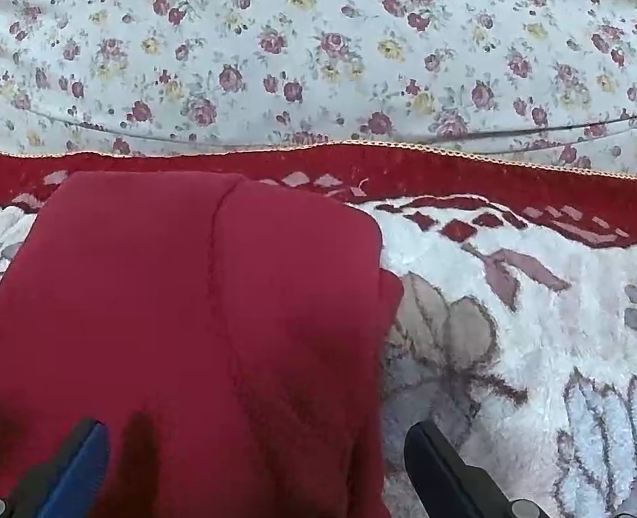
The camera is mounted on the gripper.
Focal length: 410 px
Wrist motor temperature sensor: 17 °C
<question>what depth is the point at (366, 475) at</question>
<answer>124 millimeters</answer>
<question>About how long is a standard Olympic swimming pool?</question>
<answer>An Olympic swimming pool is 50 metres long.</answer>
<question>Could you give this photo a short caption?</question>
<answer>Folded red cloth among floral fabrics</answer>
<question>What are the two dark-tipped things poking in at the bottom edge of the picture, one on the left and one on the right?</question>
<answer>Gripper</answer>
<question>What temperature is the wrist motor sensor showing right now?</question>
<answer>17 °C</answer>
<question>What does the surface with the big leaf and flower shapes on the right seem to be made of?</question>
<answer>It seems to be made of a soft, plush fabric.</answer>
